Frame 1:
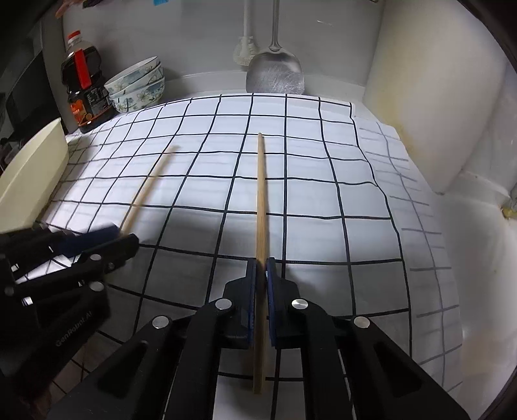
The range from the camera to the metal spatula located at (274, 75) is 24.4 cm.
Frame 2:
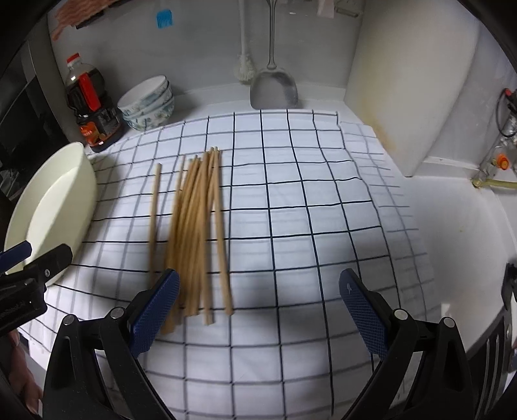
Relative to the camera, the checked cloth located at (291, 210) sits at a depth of 24.4 cm.
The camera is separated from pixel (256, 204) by 24.9 cm.
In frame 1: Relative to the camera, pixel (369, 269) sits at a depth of 12.5 cm.
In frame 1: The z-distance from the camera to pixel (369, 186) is 16.7 cm.
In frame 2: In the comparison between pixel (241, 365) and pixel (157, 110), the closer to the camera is pixel (241, 365).
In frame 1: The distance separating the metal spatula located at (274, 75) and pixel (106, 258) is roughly 30.9 cm.
